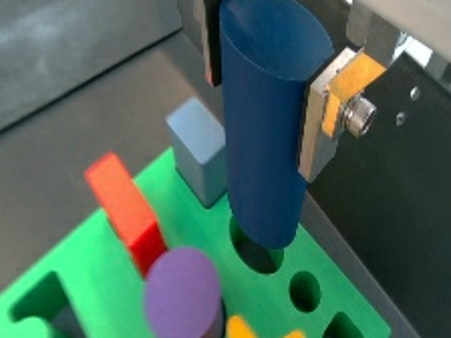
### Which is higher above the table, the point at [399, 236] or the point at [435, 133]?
The point at [435, 133].

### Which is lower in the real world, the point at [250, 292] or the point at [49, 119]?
The point at [49, 119].

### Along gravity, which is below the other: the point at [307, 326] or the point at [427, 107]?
The point at [307, 326].

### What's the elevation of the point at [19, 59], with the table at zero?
About 0.037m.

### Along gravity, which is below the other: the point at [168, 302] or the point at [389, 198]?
The point at [389, 198].

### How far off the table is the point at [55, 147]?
About 0.000m.

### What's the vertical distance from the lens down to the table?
About 0.302m.

